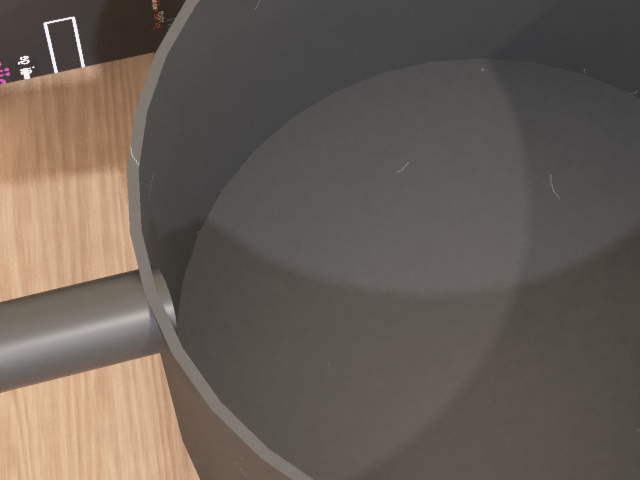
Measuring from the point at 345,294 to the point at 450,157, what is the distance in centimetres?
5.7

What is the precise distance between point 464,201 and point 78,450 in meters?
0.140

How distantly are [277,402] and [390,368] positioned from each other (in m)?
0.035

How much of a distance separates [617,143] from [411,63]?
2.73 inches

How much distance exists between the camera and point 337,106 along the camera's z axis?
703 millimetres

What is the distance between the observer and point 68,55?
0.703 m

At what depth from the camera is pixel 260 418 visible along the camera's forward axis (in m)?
0.661

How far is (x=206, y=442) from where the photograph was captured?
0.589 meters

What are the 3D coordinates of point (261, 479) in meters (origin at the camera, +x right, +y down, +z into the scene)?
(-0.015, 0.060, 0.558)

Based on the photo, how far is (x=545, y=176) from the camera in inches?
27.29

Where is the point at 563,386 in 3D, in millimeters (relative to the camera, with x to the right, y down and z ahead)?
(72, 43, 665)

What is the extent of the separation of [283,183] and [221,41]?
0.269 feet

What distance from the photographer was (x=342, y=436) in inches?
25.93

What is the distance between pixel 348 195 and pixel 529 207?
0.056 metres

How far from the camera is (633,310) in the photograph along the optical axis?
675 mm

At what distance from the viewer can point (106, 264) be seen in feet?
2.252

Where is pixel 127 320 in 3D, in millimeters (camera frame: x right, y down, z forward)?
(-48, 20, 555)

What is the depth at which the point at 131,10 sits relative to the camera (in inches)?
27.08
